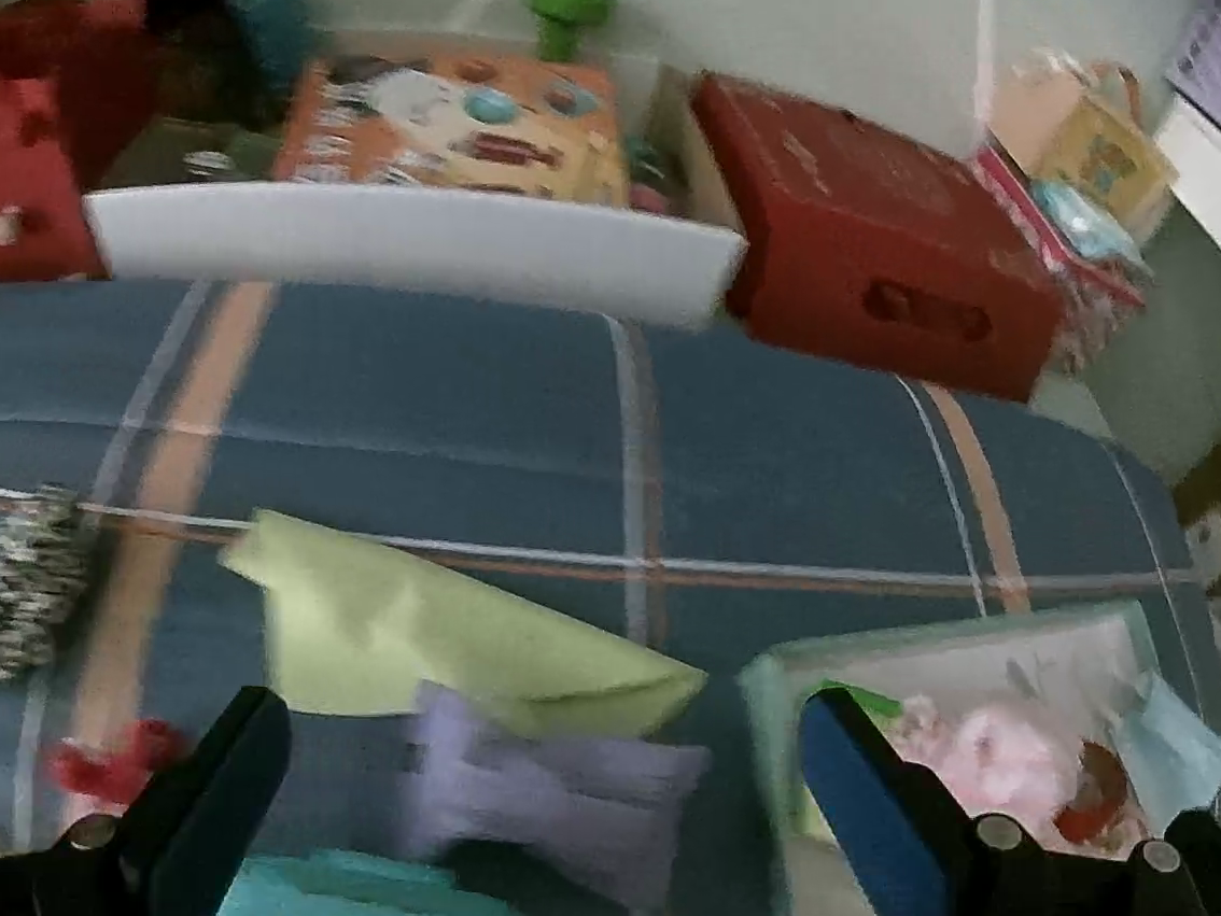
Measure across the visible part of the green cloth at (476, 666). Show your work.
Real size: about 15.6 cm
Edge pixels: (266, 605), (663, 721)
Size in the image = sqrt((663 - 266)^2 + (721 - 605)^2) = 414 px
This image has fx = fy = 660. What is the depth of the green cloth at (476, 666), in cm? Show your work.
Depth = focal length * real size / size in the image = 660 * 15.6 / 414 = 24.9 cm
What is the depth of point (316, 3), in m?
0.451
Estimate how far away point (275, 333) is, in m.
0.309
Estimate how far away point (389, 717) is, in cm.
22.5
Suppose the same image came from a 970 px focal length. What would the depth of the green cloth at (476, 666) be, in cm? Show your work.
Depth = focal length * real size / size in the image = 970 * 15.6 / 414 = 36.6 cm
